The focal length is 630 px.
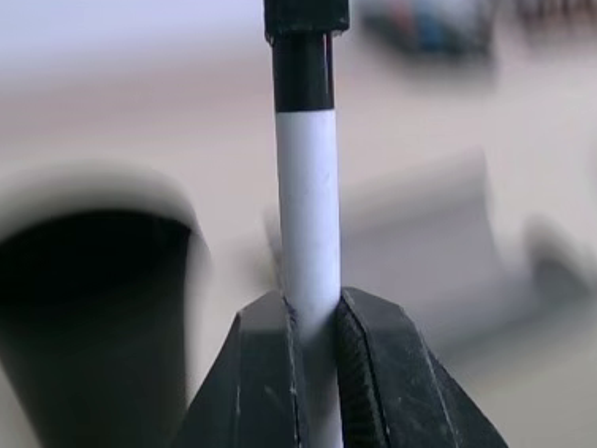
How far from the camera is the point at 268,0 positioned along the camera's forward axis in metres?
0.089

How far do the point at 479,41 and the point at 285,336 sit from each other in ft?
1.977

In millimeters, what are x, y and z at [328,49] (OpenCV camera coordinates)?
(4, -25, 92)

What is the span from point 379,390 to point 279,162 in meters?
0.039

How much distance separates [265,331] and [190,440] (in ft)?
0.070

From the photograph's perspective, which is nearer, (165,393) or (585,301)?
(165,393)

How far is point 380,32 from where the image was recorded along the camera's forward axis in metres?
0.687

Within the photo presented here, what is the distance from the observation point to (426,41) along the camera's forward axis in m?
0.632

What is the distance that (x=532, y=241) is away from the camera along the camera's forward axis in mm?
393

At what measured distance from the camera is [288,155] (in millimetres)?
93

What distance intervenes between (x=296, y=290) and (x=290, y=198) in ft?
0.046

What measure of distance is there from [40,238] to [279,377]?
17.4cm

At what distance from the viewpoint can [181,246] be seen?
0.208m

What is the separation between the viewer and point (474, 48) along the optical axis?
0.626 meters

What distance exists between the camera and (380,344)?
78mm

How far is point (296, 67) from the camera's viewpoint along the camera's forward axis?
3.54 inches

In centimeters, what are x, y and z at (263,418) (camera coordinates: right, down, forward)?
(-0.4, 2.1, 6.6)

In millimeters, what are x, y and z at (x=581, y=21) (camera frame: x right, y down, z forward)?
(324, -232, 742)
